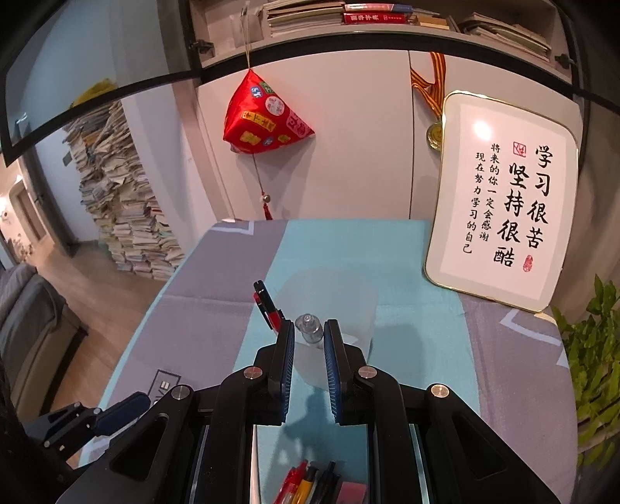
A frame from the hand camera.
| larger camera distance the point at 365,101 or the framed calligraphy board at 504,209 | The point at 365,101. |
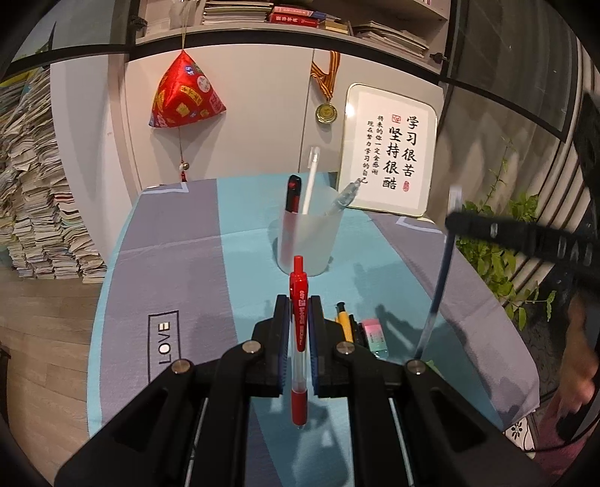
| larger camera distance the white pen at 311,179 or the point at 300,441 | The white pen at 311,179. |
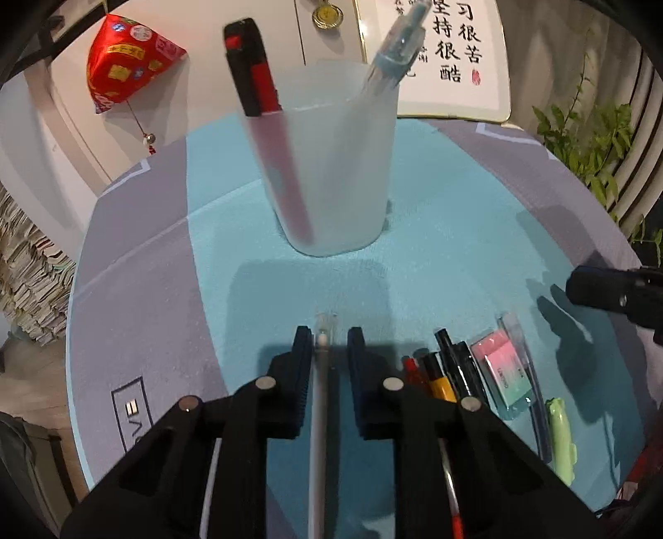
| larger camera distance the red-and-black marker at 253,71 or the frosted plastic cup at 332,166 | The frosted plastic cup. |
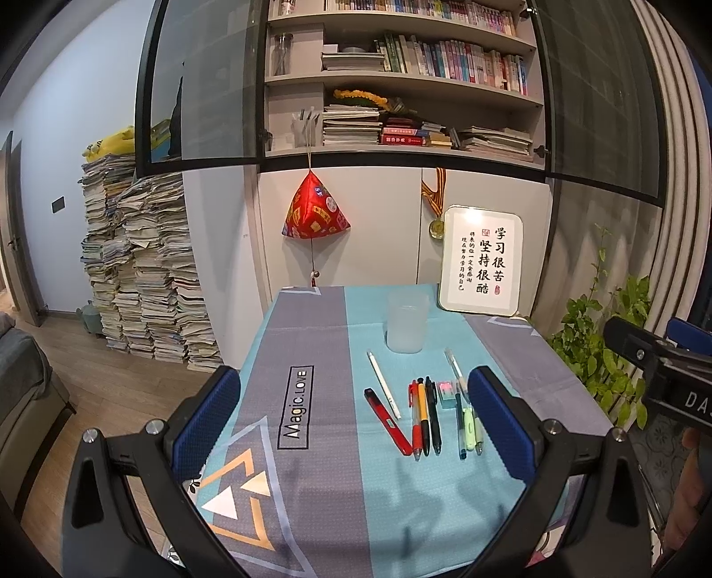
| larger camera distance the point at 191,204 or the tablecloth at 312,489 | The point at 191,204. |
